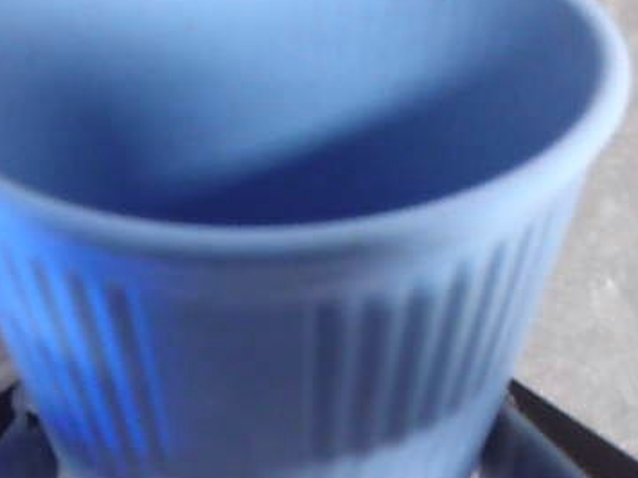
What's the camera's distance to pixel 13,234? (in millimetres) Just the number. 64
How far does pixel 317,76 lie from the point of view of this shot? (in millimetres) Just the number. 126
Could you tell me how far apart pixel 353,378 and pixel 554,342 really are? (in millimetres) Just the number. 261
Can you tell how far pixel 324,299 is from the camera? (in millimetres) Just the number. 64
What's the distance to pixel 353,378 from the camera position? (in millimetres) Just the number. 72
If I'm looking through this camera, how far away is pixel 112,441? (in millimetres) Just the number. 82
